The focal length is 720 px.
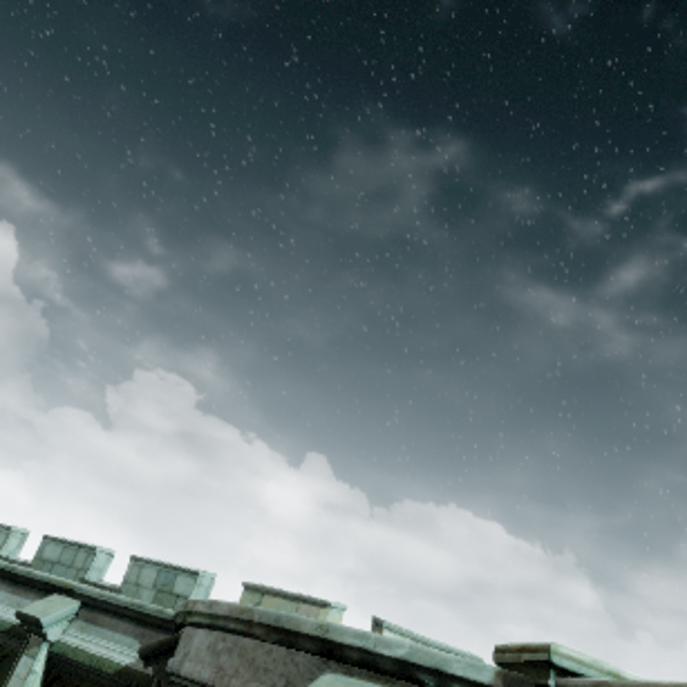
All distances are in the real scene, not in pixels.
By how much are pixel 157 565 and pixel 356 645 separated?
11890mm

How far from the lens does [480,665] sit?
20.3 ft

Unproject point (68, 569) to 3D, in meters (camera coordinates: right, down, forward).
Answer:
(-7.17, 5.81, 18.61)

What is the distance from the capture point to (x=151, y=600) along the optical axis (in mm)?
16803

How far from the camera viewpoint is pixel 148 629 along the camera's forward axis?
11861mm

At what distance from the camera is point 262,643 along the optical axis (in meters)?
7.45

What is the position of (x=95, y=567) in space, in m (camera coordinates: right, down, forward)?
(-6.42, 5.70, 18.48)

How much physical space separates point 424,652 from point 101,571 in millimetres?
14501

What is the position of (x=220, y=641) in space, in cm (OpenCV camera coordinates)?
(-137, 324, 799)

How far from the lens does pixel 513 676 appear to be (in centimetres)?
607

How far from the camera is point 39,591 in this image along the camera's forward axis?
1350 centimetres

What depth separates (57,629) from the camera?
12414mm

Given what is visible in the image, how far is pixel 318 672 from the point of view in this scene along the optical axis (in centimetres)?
686

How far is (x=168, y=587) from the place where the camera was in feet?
55.0
